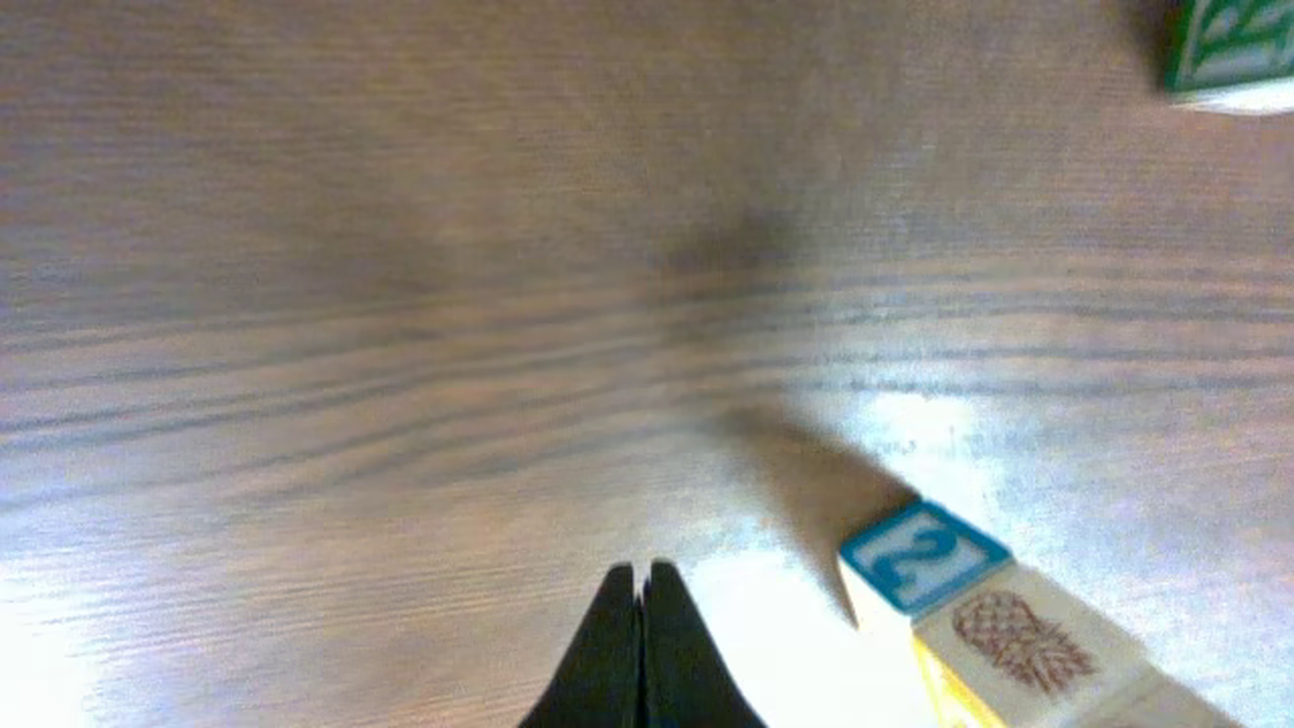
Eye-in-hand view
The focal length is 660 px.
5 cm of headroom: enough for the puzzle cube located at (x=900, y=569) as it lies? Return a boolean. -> True
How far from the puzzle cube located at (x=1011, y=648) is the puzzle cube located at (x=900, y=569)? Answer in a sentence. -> From the puzzle cube located at (x=900, y=569) to the puzzle cube located at (x=1011, y=648) it is 2.9 cm.
